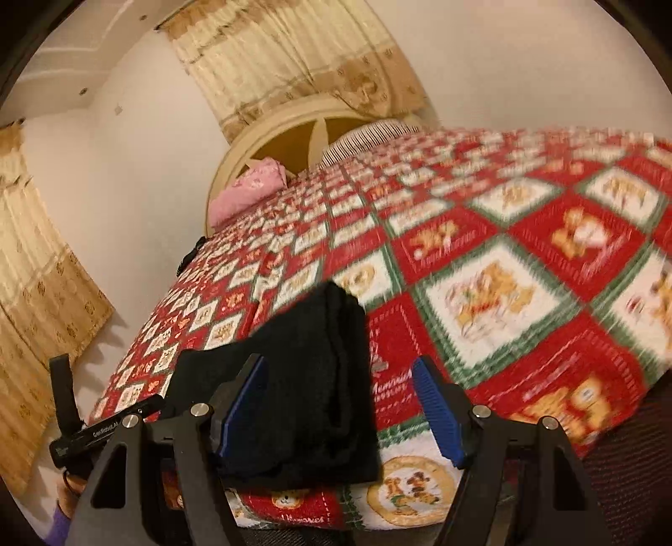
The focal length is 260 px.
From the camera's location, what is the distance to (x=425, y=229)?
0.255 metres

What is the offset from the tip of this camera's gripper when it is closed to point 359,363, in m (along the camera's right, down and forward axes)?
(0.013, 0.013, 0.040)

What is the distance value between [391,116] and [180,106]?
1683mm

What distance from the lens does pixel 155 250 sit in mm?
1905

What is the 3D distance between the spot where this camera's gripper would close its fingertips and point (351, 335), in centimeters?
5.0

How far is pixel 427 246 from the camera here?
0.228 m

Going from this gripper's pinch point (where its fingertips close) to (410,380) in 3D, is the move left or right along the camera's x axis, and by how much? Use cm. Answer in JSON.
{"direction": "right", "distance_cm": 4.4}

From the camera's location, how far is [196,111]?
1.457 meters

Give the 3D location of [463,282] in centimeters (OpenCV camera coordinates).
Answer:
(9.0, -0.5, 17.0)

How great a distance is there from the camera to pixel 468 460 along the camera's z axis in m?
0.055

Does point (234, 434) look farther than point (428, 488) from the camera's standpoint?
No

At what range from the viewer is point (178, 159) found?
1645mm

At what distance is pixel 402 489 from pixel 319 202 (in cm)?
76.9

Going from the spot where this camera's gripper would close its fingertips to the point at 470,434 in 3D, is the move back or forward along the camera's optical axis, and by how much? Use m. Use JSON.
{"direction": "back", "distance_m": 0.066}

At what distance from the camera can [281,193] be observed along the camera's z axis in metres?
1.378

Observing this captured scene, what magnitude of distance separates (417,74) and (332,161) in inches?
40.12

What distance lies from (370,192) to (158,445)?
62.6cm

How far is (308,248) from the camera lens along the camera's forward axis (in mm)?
490

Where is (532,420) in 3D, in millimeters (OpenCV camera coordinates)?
(92, 62, 85)

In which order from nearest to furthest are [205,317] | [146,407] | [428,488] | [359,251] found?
1. [428,488]
2. [146,407]
3. [359,251]
4. [205,317]

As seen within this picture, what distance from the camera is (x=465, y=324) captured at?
0.149 meters

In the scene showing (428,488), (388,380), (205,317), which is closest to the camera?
(428,488)

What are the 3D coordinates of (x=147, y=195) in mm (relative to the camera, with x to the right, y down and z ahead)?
(-1732, -857, 1752)

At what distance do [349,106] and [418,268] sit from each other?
1.802 meters

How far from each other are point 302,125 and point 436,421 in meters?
1.936

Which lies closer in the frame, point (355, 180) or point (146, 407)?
point (146, 407)

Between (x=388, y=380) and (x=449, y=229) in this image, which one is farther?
(x=449, y=229)
